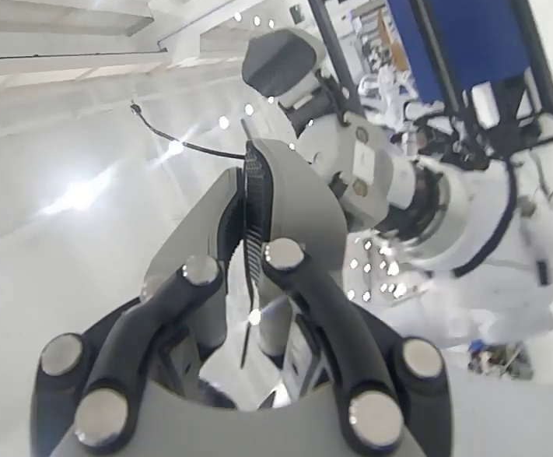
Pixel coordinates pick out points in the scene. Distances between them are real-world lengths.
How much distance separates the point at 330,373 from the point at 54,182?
175.59 inches

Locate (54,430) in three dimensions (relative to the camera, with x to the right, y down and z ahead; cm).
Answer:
(-3.9, 3.6, 6.6)

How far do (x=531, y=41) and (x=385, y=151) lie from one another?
1.660 metres

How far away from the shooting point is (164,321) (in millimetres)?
80

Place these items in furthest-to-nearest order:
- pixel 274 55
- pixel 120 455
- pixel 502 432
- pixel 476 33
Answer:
pixel 476 33, pixel 502 432, pixel 274 55, pixel 120 455

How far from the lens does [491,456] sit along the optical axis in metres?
0.421

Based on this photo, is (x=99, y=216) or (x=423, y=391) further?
(x=99, y=216)

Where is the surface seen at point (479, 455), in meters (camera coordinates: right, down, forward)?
(0.207, 0.228, 0.422)

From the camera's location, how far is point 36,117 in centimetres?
374.1

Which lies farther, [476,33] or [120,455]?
[476,33]

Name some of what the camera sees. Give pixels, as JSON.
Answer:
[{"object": "zip tie", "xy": [185, 148]}]

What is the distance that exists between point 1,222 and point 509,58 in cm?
412.2

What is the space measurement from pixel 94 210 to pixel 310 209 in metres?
4.553

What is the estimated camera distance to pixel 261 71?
23.0 cm

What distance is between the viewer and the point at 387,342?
8.4cm

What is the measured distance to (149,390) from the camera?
7.1 cm

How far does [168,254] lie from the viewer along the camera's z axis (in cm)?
9.9

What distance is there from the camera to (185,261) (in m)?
0.090
